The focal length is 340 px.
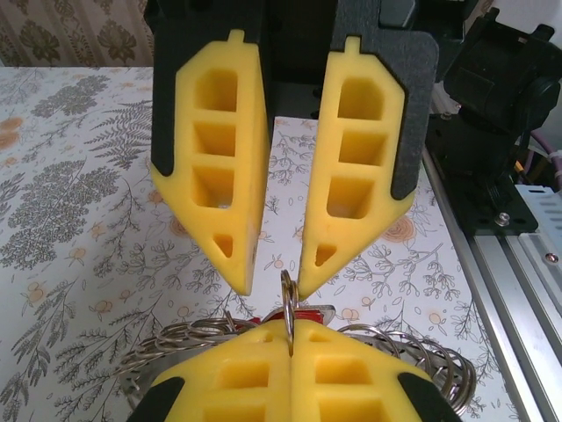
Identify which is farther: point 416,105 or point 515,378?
point 515,378

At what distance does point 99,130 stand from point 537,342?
1.720ft

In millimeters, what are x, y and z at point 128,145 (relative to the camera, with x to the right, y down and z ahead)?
(-197, -84, 431)

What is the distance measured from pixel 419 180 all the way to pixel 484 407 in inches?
8.92

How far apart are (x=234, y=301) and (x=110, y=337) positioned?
0.10m

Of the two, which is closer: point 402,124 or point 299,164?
point 402,124

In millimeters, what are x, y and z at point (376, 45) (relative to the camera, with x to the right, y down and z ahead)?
(22, -39, 80)

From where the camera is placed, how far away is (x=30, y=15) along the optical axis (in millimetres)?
581

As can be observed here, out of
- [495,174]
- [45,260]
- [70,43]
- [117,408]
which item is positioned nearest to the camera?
[117,408]

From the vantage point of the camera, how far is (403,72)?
8.1 centimetres

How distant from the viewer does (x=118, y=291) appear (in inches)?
11.45

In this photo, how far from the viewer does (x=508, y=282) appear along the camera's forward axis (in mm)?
292

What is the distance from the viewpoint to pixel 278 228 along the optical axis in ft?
1.10

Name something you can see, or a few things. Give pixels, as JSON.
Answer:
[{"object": "red-tagged key", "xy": [307, 312]}, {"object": "keyring", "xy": [287, 303]}]

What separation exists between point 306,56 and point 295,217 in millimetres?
241

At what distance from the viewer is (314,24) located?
0.322 ft

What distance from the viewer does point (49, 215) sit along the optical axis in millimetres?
351

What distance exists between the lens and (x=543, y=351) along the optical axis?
251 mm
